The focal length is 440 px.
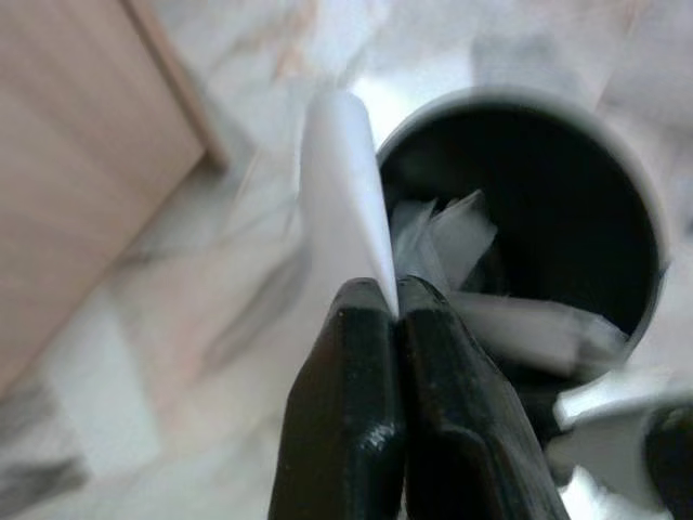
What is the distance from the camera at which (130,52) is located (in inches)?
14.53

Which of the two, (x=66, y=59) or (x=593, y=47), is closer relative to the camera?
(x=66, y=59)

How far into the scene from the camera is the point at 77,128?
0.368 m

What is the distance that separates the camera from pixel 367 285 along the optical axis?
8.3 centimetres

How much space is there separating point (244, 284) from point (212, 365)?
124 mm

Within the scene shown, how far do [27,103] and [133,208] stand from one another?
21.4 cm

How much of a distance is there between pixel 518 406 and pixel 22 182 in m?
0.416

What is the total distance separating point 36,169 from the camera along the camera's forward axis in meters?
0.356

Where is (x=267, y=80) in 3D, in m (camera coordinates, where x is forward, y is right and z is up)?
(0.724, -0.134, 0.301)

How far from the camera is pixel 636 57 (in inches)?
31.59

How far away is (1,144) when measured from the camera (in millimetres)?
316

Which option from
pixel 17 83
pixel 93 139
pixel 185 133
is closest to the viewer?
pixel 17 83

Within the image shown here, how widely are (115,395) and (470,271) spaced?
0.529m

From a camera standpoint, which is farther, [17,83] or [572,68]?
[572,68]

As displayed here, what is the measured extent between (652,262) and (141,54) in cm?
49.5

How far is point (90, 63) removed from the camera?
1.118ft

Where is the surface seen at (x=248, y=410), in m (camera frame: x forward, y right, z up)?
(0.618, -0.141, -0.207)

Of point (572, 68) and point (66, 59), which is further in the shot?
point (572, 68)

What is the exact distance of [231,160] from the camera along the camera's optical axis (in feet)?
2.255

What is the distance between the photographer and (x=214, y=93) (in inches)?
28.11

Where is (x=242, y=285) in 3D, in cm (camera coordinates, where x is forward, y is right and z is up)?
(65.2, -15.9, -3.4)

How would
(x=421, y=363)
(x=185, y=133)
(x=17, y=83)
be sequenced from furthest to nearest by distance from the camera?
1. (x=185, y=133)
2. (x=17, y=83)
3. (x=421, y=363)

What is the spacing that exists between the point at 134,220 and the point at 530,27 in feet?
2.421
